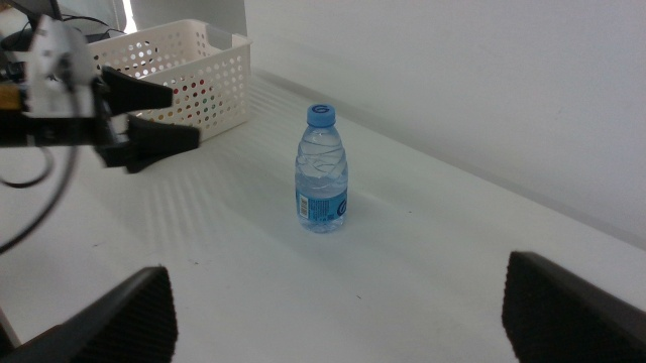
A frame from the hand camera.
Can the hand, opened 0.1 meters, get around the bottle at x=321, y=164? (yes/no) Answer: Yes
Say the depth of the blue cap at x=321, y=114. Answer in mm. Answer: About 498 millimeters from the camera.
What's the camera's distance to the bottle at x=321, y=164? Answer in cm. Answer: I'd say 52.4 centimeters.
